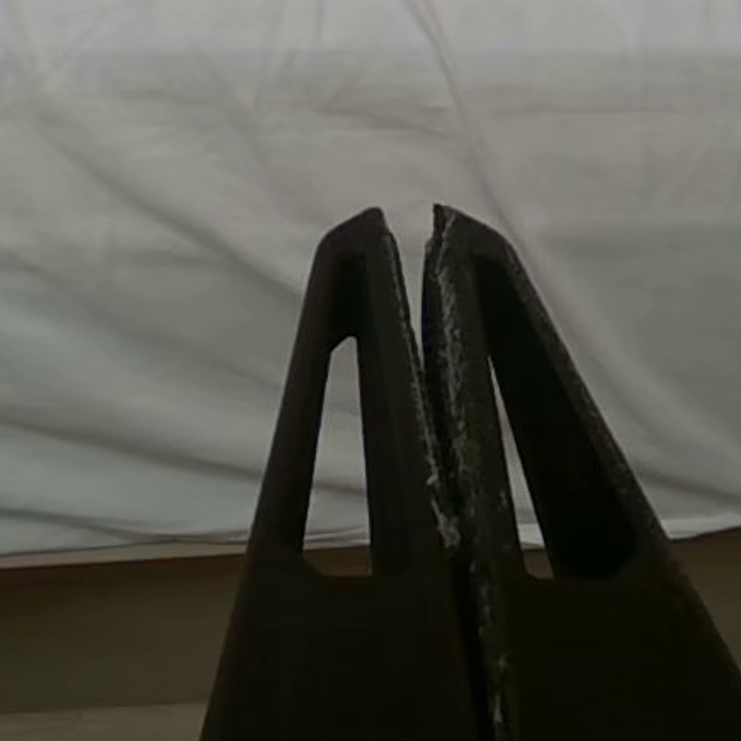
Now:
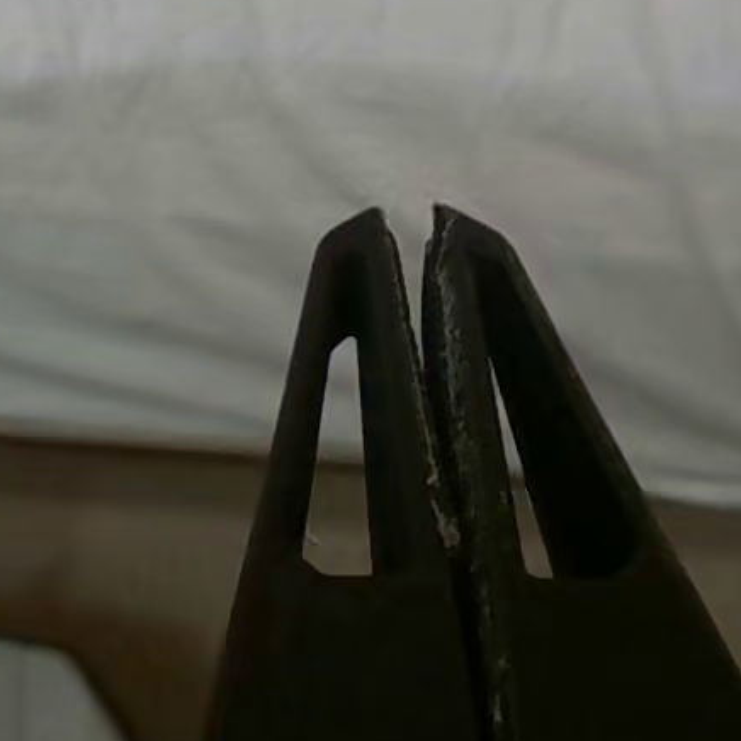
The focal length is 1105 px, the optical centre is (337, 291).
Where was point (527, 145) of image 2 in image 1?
[314, 118]
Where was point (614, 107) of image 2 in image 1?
[395, 68]
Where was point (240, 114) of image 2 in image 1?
[9, 117]
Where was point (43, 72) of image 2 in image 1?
out of view
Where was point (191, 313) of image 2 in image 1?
out of view
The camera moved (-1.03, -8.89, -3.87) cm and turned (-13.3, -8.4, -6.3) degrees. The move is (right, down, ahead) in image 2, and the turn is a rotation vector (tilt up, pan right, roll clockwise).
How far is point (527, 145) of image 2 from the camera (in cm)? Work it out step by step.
Same point in image 1: (314, 118)
Lens distortion: small
Corrected for the turn = (314, 118) rotated by (13.3, 8.4, 6.3) degrees = (517, -155)
Parallax in y = -155 - 145 = -300 px
Pixels from centre = -155 - 291 = -446 px
Depth = (focal length · move down - pixels from centre · move ahead) / parallax = (1105 · (-8.89) - (-446) · (-3.87)) / (-300) = (-9823.45 - 1726.02) / (-300) = -11549.47 / (-300) = 38.5 cm
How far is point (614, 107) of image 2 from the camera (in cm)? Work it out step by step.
Same point in image 1: (395, 68)
Lens distortion: small
Corrected for the turn = (395, 68) rotated by (13.3, 8.4, 6.3) degrees = (614, -207)
Parallax in y = -207 - 107 = -314 px
Pixels from centre = -207 - 291 = -498 px
Depth = (focal length · move down - pixels from centre · move ahead) / parallax = (1105 · (-8.89) - (-498) · (-3.87)) / (-314) = (-9823.45 - 1927.26) / (-314) = -11750.71 / (-314) = 37.4 cm
